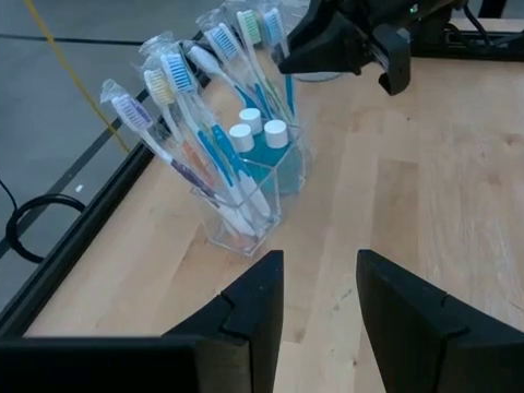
| the white cap at (276, 127) gripper-relative location (mm; positive means right and up and forward) | [-20, +3, +261] |
